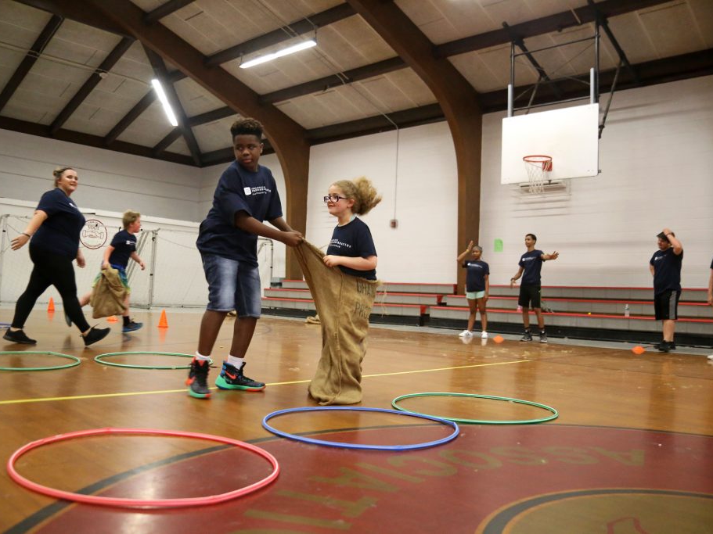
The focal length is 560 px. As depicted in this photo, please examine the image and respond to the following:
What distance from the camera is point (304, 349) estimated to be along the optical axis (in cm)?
657

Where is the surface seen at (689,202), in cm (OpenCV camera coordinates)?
(661, -128, 1093)

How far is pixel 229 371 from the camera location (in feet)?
11.9

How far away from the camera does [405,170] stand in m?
15.5

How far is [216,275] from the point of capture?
3.42 meters

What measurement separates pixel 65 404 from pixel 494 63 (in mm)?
11863

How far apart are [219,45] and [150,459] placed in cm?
1397

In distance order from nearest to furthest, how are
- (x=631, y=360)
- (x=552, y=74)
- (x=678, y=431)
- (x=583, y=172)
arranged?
1. (x=678, y=431)
2. (x=631, y=360)
3. (x=583, y=172)
4. (x=552, y=74)

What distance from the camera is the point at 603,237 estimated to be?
11.9 metres

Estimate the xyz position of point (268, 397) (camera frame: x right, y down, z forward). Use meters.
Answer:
(-0.54, 0.81, 3.43)

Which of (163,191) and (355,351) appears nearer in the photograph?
(355,351)

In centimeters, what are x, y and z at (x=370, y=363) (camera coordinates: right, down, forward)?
(14, 96, 547)

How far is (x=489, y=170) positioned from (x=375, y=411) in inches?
458

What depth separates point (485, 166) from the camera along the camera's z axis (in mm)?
13879

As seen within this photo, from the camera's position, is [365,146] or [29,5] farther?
[365,146]

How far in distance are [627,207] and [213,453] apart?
11545 millimetres

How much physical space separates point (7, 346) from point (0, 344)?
21 cm

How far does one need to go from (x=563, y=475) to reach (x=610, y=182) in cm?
1119

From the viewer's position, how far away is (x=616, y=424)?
3.03 meters

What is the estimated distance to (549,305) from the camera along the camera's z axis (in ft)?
38.2

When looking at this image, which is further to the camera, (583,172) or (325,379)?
(583,172)

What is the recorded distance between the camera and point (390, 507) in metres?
1.68

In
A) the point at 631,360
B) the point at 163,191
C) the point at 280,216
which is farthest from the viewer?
the point at 163,191
